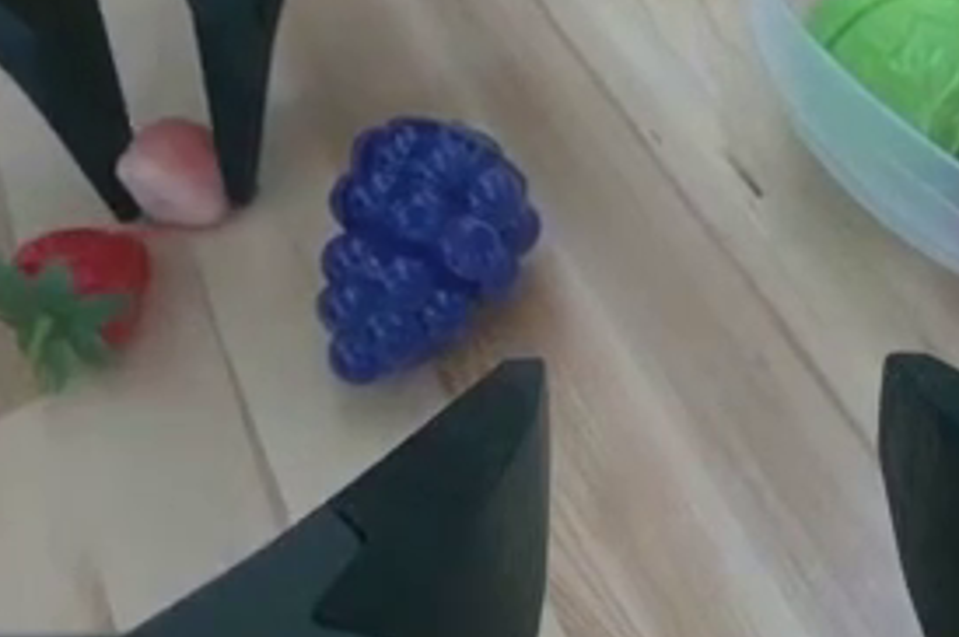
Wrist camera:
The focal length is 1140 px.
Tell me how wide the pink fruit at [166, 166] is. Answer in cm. About 2.4cm.
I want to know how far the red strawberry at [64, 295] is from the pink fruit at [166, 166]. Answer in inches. About 1.6in.
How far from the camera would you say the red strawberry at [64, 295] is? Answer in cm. About 27.9cm.
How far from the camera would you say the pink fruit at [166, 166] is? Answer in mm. About 298mm.
